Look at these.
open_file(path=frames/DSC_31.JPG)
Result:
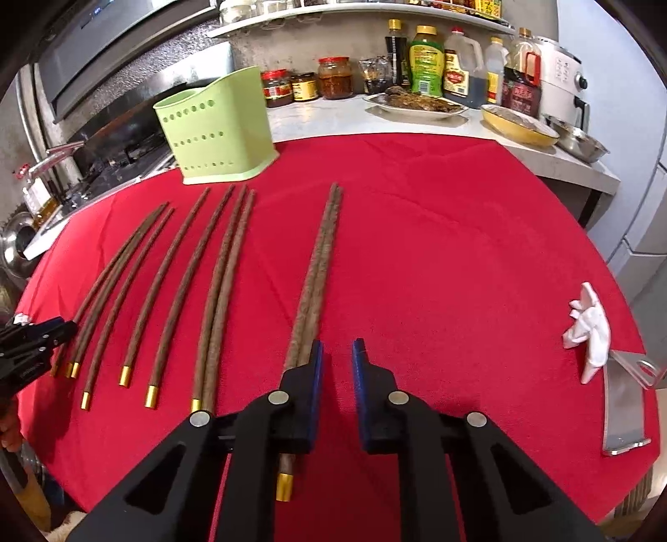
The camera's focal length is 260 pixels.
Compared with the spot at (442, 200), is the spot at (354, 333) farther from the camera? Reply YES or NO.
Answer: NO.
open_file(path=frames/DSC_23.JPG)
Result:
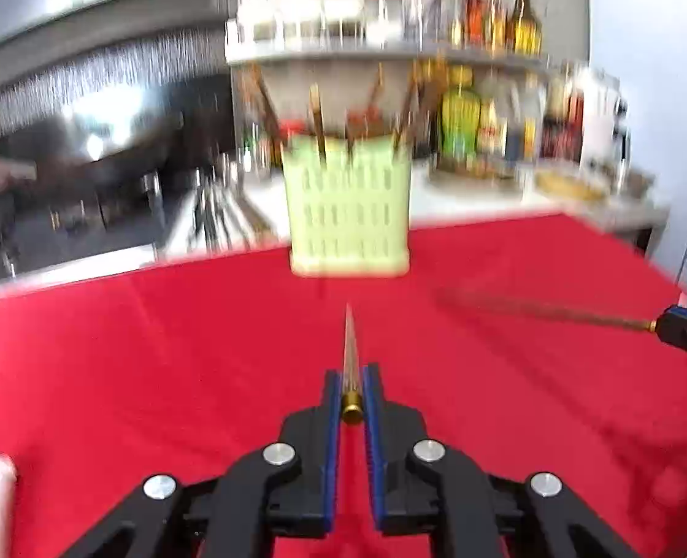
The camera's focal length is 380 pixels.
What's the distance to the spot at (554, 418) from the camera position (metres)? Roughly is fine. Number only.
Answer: 0.24
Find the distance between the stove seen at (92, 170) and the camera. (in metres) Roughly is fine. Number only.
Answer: 0.47
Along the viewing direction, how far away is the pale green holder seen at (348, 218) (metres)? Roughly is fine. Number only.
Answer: 0.41
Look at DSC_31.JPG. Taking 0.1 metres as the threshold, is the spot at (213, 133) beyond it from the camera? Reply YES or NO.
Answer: YES.
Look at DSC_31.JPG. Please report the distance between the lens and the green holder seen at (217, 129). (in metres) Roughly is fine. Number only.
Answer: 0.23
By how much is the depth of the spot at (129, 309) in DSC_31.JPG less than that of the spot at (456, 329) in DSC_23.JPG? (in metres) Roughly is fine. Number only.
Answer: 0.16
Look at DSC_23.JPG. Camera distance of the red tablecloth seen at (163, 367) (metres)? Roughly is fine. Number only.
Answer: 0.30
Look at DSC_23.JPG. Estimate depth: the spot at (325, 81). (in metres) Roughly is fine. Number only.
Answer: 0.81
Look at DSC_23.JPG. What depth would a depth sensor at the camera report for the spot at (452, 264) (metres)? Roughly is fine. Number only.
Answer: 0.44
